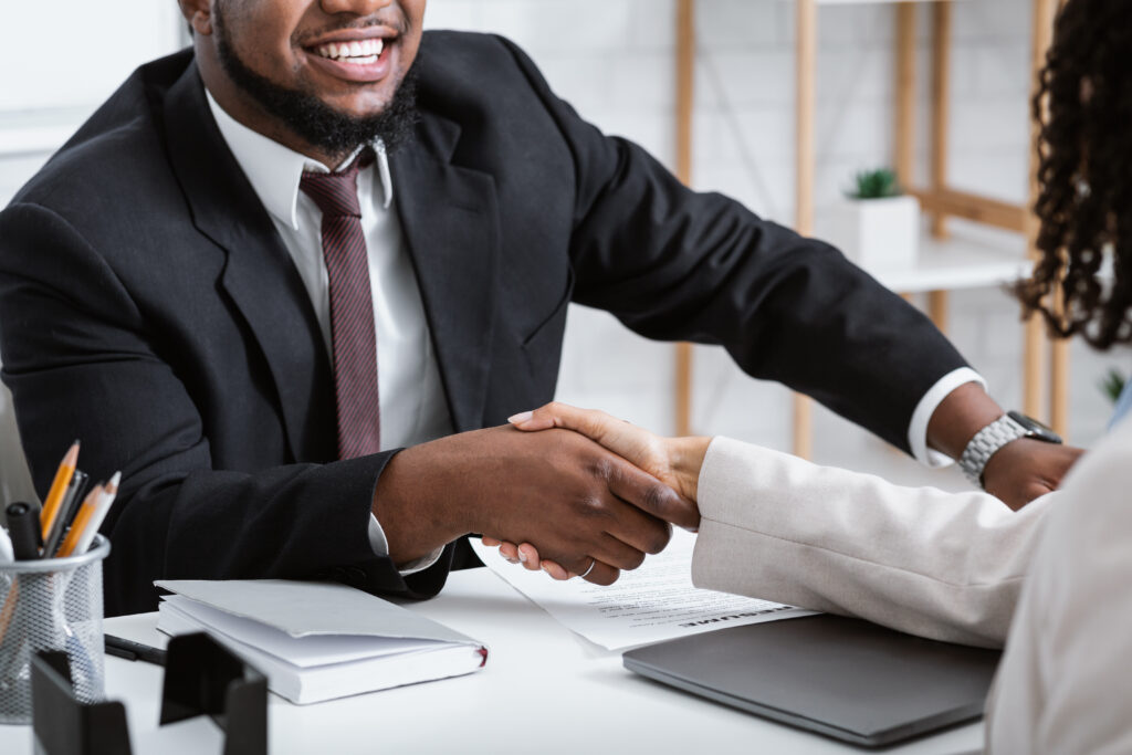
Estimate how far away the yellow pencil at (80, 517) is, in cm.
210.8
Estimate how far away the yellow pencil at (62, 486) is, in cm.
212.0
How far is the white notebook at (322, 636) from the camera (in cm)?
218.4
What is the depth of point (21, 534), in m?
2.093
